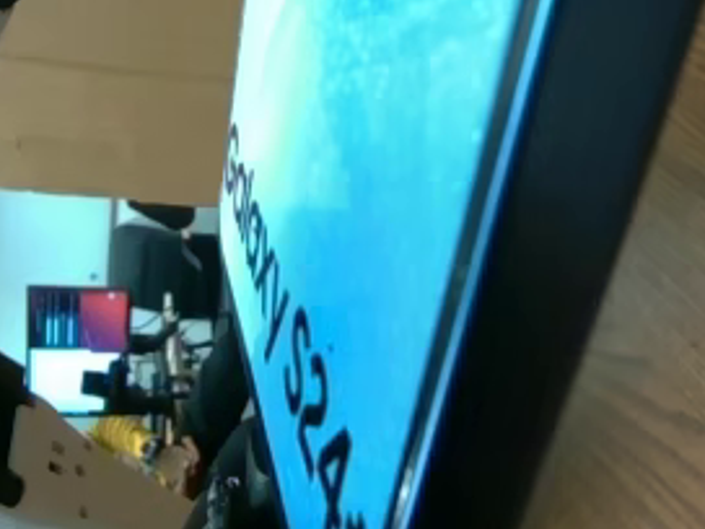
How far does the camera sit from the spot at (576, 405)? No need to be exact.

Approximately 18 inches.

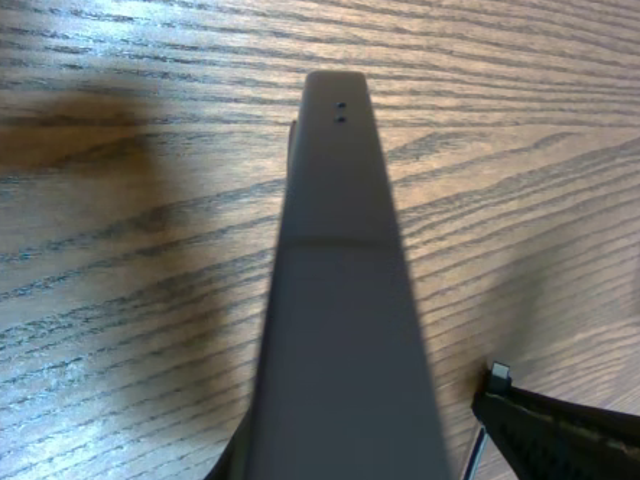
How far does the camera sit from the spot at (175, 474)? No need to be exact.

Approximately 6 inches.

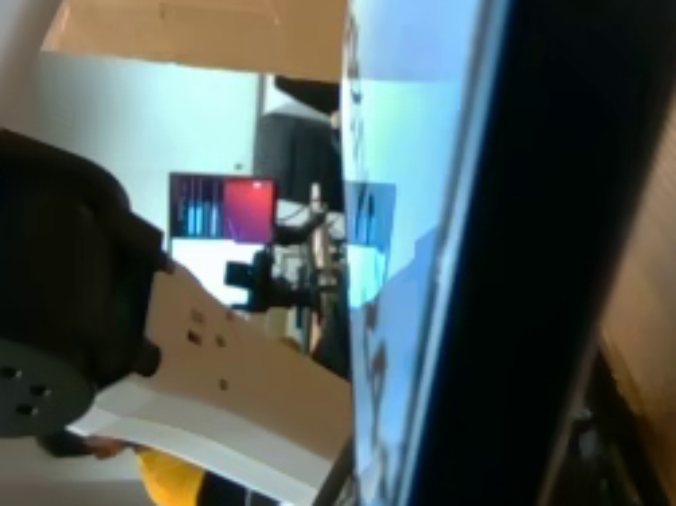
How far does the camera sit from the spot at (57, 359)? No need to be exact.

Approximately 12 inches.

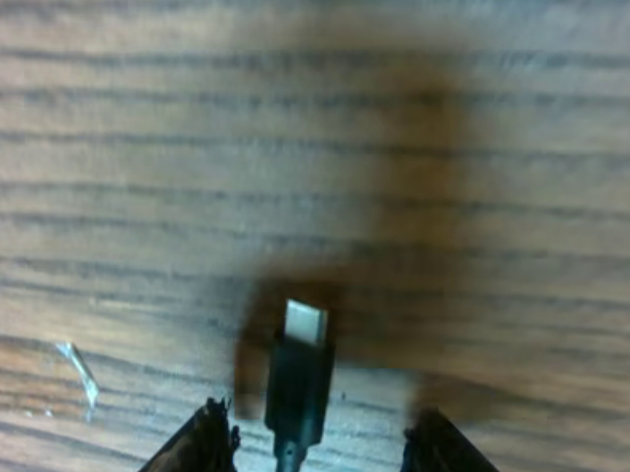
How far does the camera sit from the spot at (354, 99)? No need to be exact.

Approximately 3 inches.

